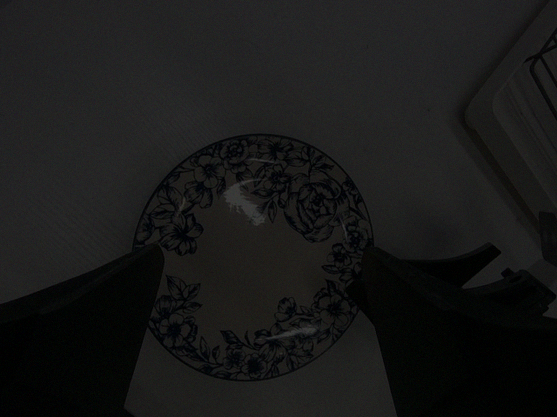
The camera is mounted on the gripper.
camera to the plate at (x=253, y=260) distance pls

approximately 306 millimetres

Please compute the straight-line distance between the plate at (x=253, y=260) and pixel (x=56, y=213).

approximately 161 millimetres

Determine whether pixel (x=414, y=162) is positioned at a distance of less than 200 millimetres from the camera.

no

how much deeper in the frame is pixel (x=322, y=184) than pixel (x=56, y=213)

approximately 56 millimetres

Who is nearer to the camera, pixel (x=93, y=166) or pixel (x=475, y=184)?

pixel (x=93, y=166)

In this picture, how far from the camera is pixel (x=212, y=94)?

approximately 290 millimetres

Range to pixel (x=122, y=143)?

approximately 270 millimetres

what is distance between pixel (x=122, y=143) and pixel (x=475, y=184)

approximately 372 millimetres

